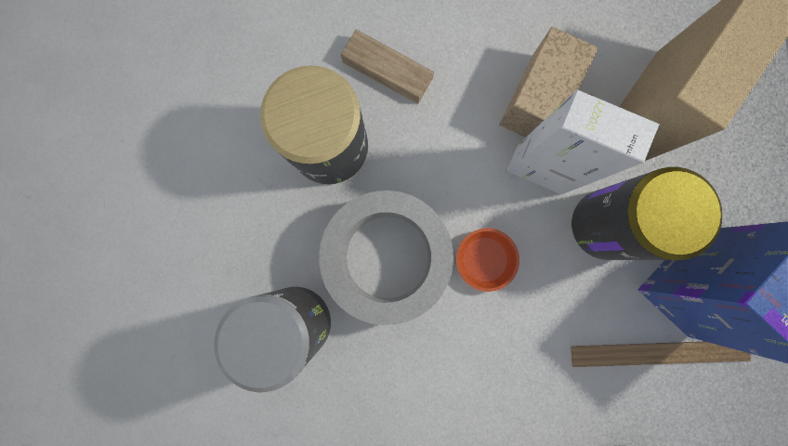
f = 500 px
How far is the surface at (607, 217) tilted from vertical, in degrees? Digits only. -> 0
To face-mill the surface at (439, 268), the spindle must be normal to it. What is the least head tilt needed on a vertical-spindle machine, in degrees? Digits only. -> 0
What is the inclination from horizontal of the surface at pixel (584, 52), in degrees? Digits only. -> 0
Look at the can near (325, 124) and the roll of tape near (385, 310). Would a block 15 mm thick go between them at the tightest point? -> yes
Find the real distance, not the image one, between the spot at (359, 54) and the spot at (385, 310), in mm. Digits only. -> 234
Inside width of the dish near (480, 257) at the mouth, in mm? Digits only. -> 52
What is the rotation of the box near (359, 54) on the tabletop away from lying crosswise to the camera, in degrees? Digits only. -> 30
